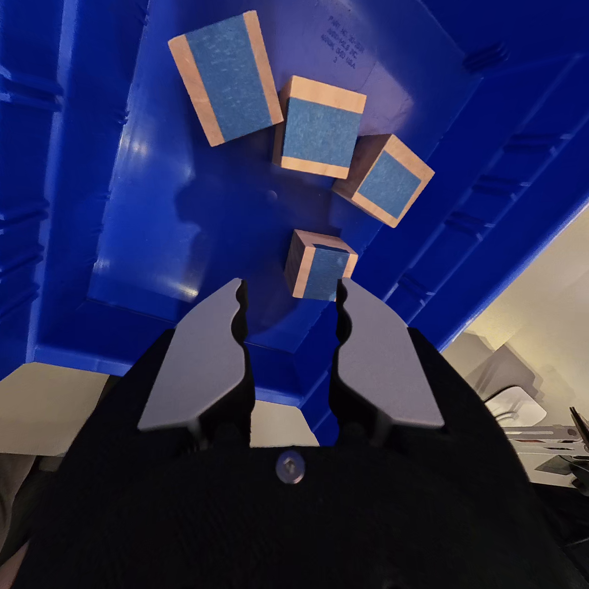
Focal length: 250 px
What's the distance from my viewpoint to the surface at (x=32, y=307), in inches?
about 5.2 in
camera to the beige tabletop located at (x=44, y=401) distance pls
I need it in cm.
about 23.1 cm
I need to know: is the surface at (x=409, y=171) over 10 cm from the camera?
yes
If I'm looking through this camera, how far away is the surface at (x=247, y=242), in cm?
about 18.9 cm
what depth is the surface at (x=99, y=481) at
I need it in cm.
about 5.2 cm
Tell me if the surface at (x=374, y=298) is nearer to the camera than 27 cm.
yes
